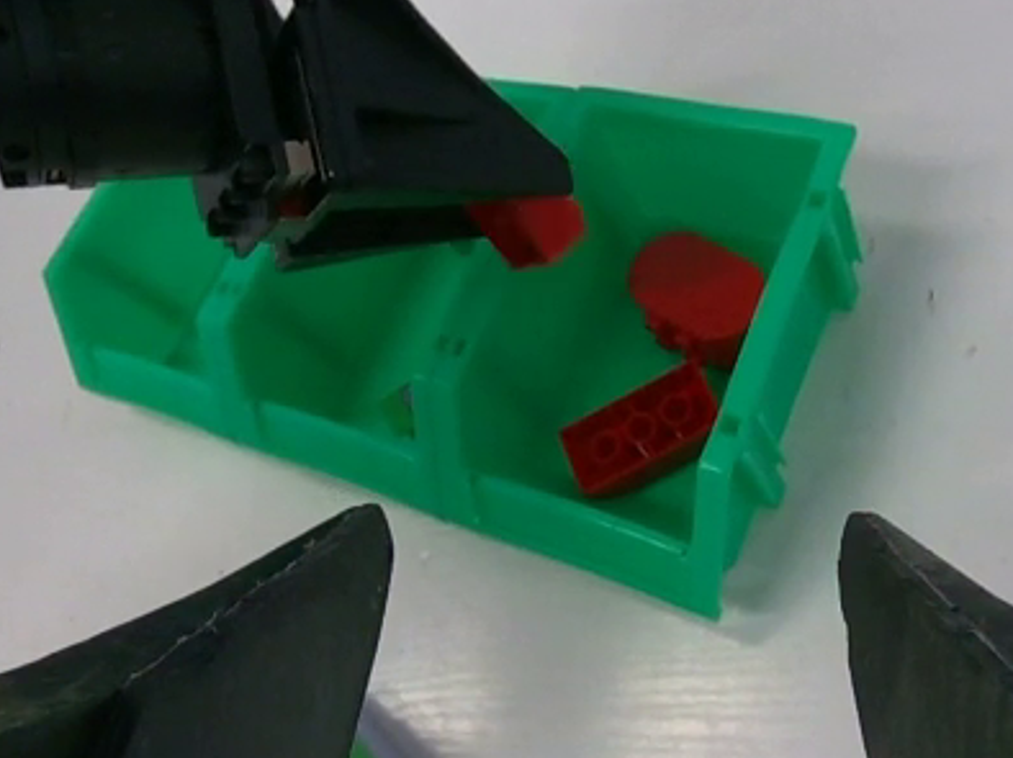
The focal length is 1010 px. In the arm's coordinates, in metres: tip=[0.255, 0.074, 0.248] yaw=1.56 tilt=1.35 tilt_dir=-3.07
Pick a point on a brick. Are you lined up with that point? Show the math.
Brick: pixel (641, 432)
Going straight down, the gripper lands at: (869, 747)
Error right in the image ≈ -0.073 m
Error up in the image ≈ 0.117 m
Image right, in the arm's axes = (cos(yaw), sin(yaw)) = (cos(1.56), sin(1.56)) = (0.011, 1.000)
Image up, in the arm's axes = (-sin(yaw), cos(yaw)) = (-1.000, 0.011)
Move = error right · image right + error up · image up = -0.073 · (0.011, 1.000) + 0.117 · (-1.000, 0.011) = (-0.118, -0.072) m
Goal = tip + move = (0.255, 0.074) + (-0.118, -0.072) = (0.137, 0.002) m
Length of the move = √((-0.118)² + (-0.072)²) = 0.138 m
Lined up (within 0.02 m)? 0.138 ≥ 0.02, so no
